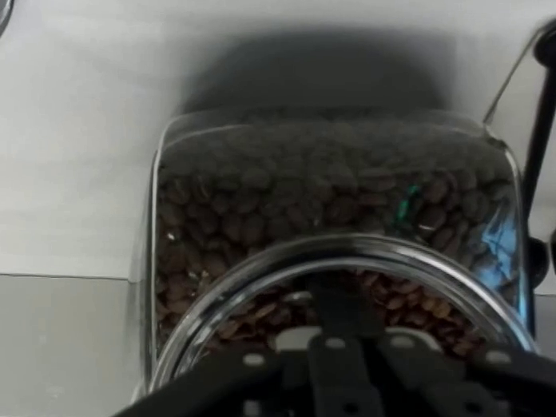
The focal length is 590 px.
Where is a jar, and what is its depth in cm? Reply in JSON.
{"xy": [299, 191], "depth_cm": 19.0}
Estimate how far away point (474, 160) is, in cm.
19.7
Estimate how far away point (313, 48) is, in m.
0.24
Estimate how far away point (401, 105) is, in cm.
26.4
